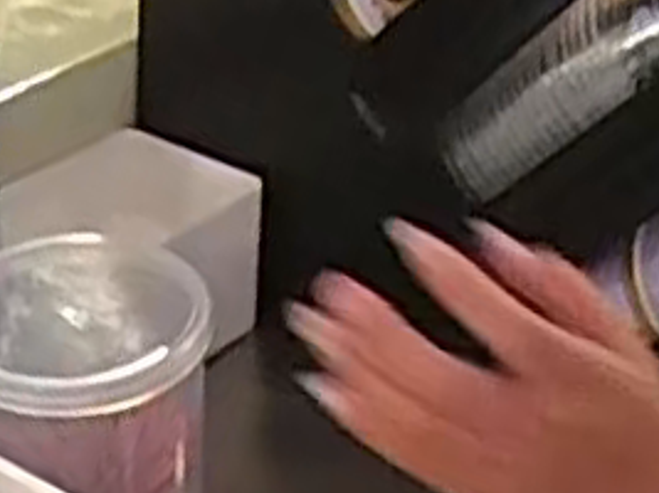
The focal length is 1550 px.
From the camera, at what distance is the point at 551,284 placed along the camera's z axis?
22.11 inches

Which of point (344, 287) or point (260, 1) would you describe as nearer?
point (344, 287)

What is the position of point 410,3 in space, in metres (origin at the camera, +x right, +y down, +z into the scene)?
(0.044, -0.132, 0.840)

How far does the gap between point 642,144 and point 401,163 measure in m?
0.152

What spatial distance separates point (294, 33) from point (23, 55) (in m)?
0.213

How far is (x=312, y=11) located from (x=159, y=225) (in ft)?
0.566

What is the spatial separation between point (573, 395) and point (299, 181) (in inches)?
17.63

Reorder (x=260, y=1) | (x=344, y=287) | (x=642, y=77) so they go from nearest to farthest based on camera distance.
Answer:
(x=344, y=287) < (x=642, y=77) < (x=260, y=1)

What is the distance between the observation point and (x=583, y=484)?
51.6 centimetres

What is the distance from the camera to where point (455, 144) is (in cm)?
85.7

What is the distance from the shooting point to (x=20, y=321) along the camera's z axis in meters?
0.715

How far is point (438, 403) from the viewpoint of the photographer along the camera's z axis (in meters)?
0.505

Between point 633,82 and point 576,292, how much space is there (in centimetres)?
24.9

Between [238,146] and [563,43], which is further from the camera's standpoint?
[238,146]

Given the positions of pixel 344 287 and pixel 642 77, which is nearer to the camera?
pixel 344 287

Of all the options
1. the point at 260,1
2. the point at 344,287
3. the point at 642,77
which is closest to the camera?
the point at 344,287

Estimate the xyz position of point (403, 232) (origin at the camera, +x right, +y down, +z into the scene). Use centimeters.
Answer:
(2.4, -0.4, 49.9)

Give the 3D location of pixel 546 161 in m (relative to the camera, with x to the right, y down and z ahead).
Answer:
(0.116, -0.046, 0.835)

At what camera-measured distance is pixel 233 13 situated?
88.9cm

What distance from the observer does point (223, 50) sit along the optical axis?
0.902 m

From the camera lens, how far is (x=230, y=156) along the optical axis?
3.103ft

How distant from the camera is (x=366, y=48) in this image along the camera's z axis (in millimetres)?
868

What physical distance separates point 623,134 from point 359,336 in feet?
1.126
